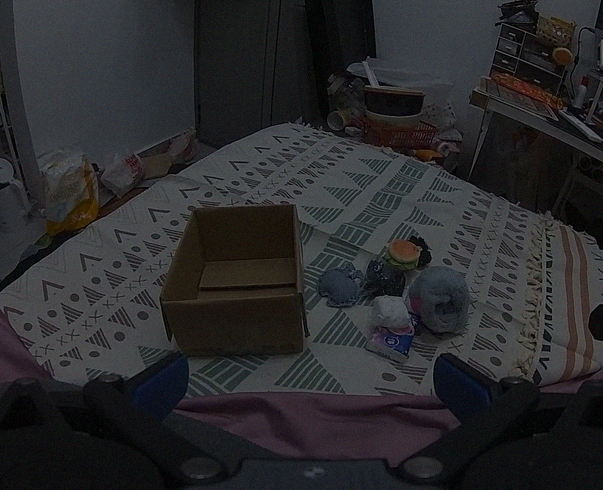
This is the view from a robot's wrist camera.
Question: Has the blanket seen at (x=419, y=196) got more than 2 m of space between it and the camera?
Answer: No.

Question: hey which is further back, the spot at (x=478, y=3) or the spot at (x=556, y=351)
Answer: The spot at (x=478, y=3).

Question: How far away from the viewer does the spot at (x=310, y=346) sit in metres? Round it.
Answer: Around 0.46 m.

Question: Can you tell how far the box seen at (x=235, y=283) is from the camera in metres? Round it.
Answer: Around 0.54 m.

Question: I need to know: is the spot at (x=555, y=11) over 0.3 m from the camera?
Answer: Yes.

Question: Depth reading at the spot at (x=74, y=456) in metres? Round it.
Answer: Around 0.05 m.

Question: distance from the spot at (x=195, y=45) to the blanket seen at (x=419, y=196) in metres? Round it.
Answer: Around 1.50 m.

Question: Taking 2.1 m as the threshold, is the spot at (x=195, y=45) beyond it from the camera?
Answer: No.

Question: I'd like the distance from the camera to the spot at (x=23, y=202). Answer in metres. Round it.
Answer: Around 1.26 m.

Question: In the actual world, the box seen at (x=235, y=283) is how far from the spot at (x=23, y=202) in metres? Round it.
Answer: Around 1.29 m.

